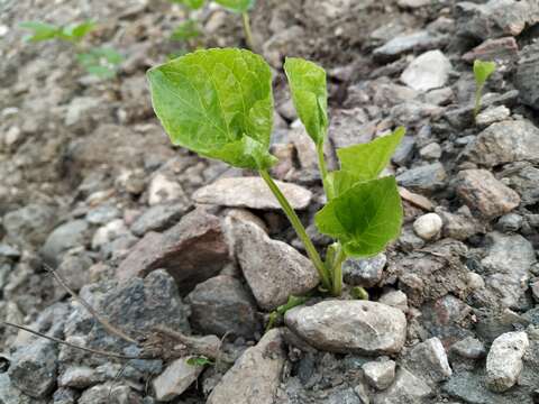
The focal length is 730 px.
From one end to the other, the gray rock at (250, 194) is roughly 47 millimetres.
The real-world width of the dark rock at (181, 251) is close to 25 millimetres.
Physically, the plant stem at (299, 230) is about 45 millimetres in length.
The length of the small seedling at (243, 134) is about 89 millimetres.
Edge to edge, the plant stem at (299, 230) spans 3 millimetres.
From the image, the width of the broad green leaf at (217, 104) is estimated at 46 millimetres.
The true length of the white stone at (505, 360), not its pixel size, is 19 millimetres.
